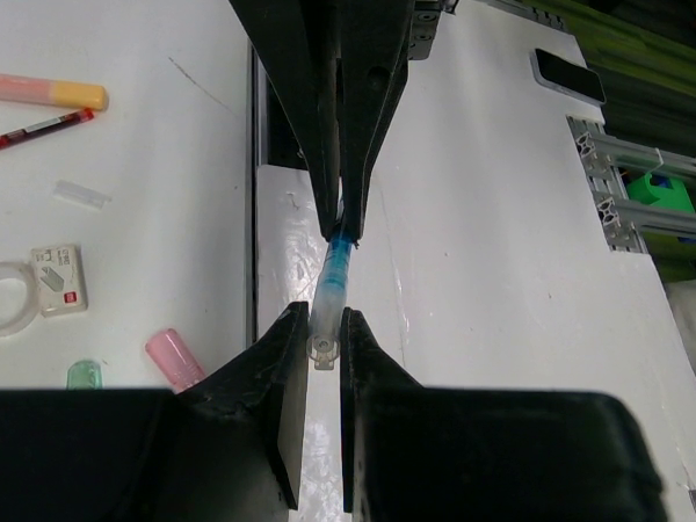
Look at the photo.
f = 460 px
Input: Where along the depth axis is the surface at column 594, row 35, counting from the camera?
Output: Approximately 275.6 centimeters.
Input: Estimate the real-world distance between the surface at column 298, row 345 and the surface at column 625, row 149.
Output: Approximately 80.6 centimeters.
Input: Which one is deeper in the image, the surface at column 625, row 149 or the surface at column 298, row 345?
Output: The surface at column 625, row 149.
